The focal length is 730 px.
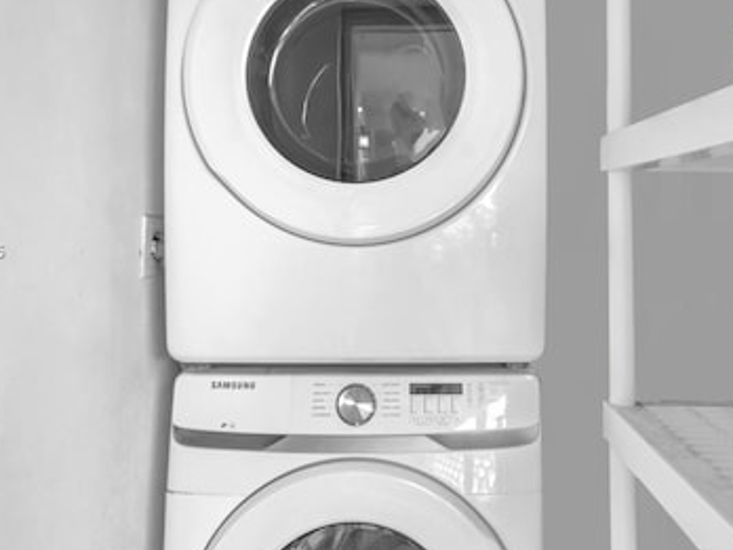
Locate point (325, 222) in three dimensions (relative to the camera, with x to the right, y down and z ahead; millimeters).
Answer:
(-71, -94, 1296)

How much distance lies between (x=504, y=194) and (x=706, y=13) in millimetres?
826

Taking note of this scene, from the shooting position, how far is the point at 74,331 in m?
1.15

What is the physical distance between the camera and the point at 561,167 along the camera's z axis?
1.80 meters

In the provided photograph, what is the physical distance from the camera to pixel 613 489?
3.80ft

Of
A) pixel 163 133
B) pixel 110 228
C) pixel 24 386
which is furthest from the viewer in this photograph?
pixel 163 133

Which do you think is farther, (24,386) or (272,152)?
(272,152)

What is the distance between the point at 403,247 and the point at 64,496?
0.66 metres

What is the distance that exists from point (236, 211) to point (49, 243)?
333mm

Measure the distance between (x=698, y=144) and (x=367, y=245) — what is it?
0.67 metres

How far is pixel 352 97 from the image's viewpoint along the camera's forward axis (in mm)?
1370

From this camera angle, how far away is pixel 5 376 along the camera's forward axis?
3.29 feet

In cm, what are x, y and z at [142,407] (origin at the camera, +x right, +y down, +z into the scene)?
(-41, 24, 137)

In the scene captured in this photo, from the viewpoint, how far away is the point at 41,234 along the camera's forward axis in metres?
1.07

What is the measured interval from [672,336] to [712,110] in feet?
3.85

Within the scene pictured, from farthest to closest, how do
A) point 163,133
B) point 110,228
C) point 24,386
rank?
point 163,133
point 110,228
point 24,386

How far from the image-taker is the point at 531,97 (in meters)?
1.29

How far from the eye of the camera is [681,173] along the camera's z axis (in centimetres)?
174

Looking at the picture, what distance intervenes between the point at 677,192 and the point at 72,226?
1.34 metres

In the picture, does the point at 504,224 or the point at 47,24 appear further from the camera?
the point at 504,224

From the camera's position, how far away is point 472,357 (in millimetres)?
1314

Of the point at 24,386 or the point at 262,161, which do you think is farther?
the point at 262,161

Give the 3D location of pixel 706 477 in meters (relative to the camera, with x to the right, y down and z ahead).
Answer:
(0.39, 0.23, 0.83)
